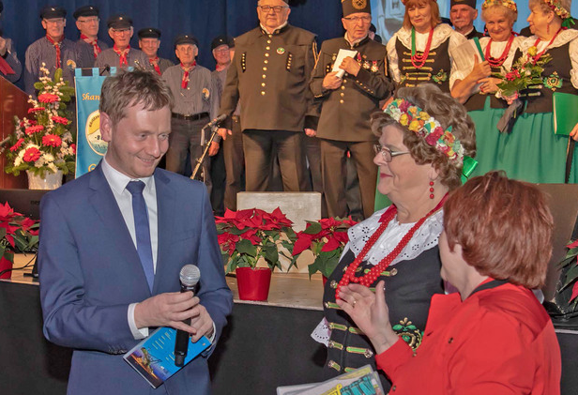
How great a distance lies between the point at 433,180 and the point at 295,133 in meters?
4.59

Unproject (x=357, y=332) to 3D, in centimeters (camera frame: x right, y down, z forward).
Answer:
(16, 32, 172)

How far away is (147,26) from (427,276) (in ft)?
22.1

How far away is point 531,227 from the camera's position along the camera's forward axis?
1.18 meters

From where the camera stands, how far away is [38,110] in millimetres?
6011

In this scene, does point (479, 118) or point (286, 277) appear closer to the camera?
point (286, 277)

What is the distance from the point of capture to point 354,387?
138 centimetres

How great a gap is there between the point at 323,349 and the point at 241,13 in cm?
557

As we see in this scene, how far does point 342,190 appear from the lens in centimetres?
604

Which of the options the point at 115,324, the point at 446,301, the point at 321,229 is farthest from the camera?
the point at 321,229

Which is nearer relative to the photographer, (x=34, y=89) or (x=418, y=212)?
(x=418, y=212)

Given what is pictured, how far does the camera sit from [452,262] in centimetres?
125

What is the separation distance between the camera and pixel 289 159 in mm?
6379

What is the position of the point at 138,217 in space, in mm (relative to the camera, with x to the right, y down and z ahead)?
(-352, 46, 1729)

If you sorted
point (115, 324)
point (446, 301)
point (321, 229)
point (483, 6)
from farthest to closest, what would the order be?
point (483, 6), point (321, 229), point (115, 324), point (446, 301)

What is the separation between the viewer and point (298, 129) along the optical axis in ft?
20.7

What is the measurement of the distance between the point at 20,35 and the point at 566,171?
5.97 metres

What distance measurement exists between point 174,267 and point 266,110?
4573 mm

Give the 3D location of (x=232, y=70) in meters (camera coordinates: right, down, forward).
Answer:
(-0.50, -1.11, 6.46)

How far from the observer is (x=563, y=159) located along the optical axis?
17.0 feet

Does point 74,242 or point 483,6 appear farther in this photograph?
point 483,6

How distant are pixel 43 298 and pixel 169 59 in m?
6.36

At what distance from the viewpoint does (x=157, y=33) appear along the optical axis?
7.48 m
